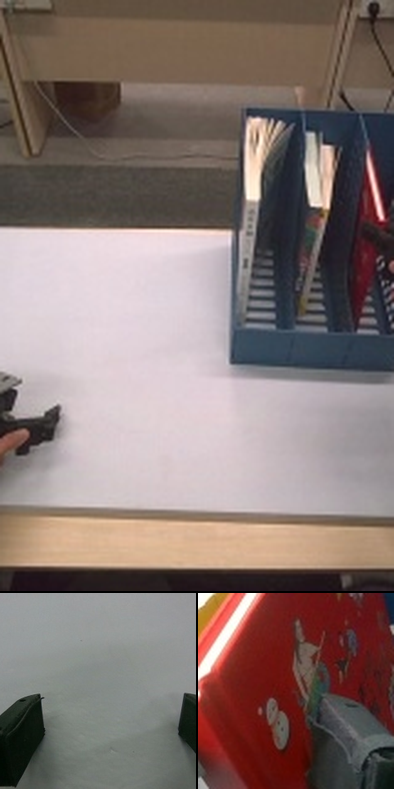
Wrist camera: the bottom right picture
sensor-to-spot at <376, 633> distance (metres)	0.24
sensor-to-spot at <391, 657> distance (metres)	0.27
sensor-to-spot at <371, 753> distance (metres)	0.08
sensor-to-spot at <342, 612> distance (metres)	0.19
sensor-to-spot at <387, 608> distance (metres)	0.27
sensor-to-spot at <327, 610> distance (metres)	0.17
